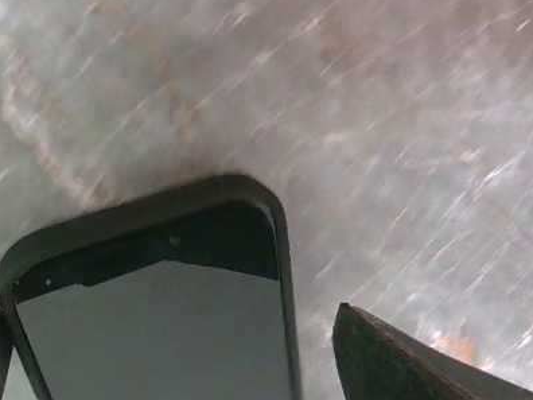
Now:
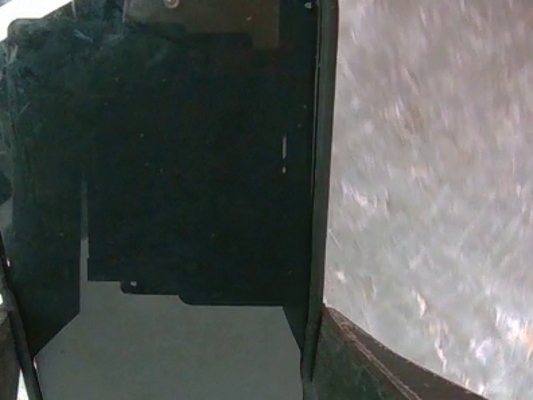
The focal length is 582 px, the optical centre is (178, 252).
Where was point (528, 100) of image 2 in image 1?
[502, 12]
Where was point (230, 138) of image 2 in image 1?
moved
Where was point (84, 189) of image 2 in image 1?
moved
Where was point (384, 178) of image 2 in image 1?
[285, 149]
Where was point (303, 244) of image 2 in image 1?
moved
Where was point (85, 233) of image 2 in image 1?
moved
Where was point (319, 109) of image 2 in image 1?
moved
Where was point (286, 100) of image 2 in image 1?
moved
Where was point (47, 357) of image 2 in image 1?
moved
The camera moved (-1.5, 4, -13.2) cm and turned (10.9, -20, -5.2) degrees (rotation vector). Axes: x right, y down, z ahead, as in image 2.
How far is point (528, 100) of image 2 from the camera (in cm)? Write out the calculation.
Same point in image 1: (502, 12)
Lens distortion: small
Corrected for the turn = (502, 12) rotated by (-10.9, 20, 5.2) degrees = (836, 127)
Shift in x = 836 - 528 = 308 px
Pixels from centre = 836 - 178 = 658 px
Depth = (focal length × move right - pixels from centre × move ahead) / shift = (582 × (-1.5) - 658 × (-13.2)) / 308 = (-873 - (-8685.6)) / 308 = 7812.6 / 308 = 25.4 cm
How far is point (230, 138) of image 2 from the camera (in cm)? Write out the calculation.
Same point in image 1: it moved, so can't triangulate
Estimated depth ≈ 11.7 cm
